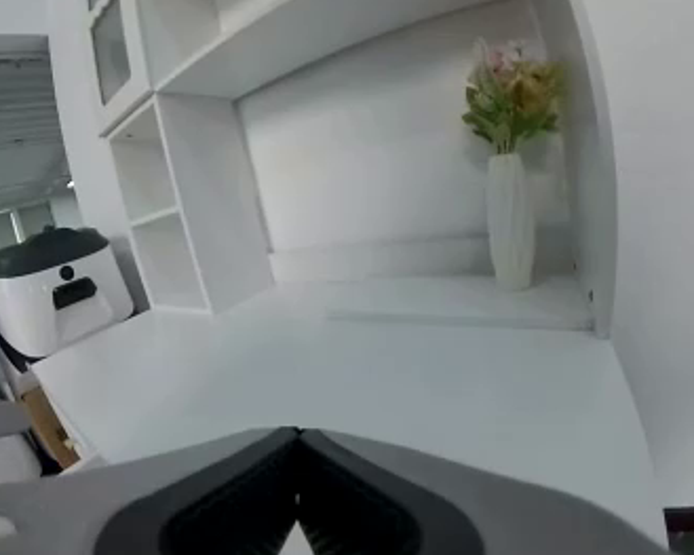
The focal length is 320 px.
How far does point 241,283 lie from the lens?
2.479 ft

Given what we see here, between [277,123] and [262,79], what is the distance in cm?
11.2

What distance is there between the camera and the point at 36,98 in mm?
1900

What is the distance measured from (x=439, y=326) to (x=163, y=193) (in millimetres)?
825

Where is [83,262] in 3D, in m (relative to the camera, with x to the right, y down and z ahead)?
(-0.949, -0.050, 0.925)

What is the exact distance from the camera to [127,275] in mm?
1358

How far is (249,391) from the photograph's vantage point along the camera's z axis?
38.7 centimetres

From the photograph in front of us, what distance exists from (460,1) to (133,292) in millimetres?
1659

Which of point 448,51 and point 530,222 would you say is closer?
point 530,222

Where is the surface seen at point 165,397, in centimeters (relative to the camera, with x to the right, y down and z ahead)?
(-25.1, 17.2, 39.0)

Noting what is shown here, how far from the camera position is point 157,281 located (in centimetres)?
80.8

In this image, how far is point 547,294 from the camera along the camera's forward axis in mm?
470

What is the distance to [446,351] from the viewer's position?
0.41m

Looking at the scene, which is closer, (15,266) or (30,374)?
(30,374)

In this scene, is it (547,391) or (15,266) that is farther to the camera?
(15,266)

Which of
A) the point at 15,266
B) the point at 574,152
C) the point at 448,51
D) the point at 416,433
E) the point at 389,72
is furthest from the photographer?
the point at 15,266

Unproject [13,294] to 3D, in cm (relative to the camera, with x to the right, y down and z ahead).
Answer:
(-107.5, 6.3, 71.3)

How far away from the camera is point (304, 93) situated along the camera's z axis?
666mm

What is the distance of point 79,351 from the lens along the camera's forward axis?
585mm

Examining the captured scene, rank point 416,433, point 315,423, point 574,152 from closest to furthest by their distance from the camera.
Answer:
point 416,433, point 315,423, point 574,152

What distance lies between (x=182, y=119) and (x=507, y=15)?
2.218 ft

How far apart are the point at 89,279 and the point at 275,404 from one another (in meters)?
1.04

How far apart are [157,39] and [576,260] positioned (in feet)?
3.05
